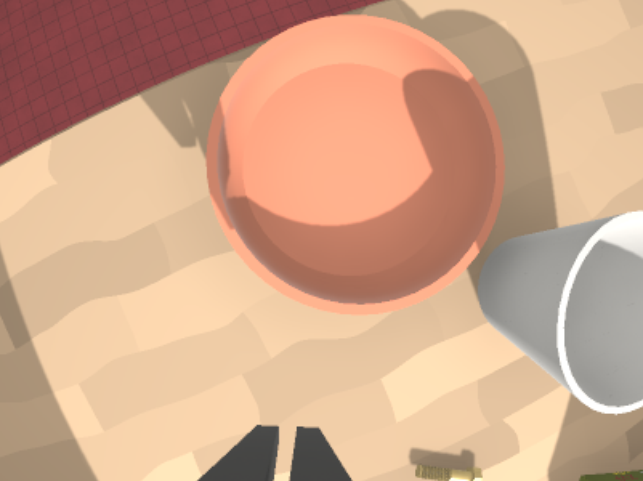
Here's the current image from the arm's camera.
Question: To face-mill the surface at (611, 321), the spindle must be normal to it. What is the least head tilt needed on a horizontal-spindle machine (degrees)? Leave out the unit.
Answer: 7

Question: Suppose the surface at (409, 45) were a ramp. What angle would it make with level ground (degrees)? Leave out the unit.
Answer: 83

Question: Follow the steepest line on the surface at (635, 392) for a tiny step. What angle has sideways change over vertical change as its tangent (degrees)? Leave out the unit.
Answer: 8

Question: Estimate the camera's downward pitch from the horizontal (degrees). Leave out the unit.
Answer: 84

